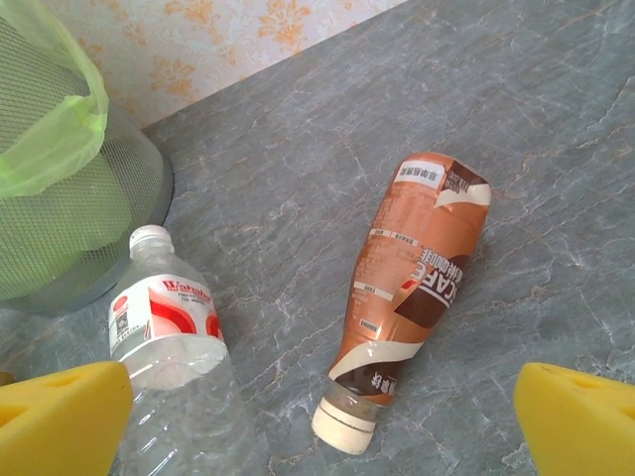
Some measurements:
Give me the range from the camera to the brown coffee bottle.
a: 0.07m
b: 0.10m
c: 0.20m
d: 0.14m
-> c: 0.20m
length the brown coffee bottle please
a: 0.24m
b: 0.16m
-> b: 0.16m
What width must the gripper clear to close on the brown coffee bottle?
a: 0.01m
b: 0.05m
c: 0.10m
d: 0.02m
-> b: 0.05m
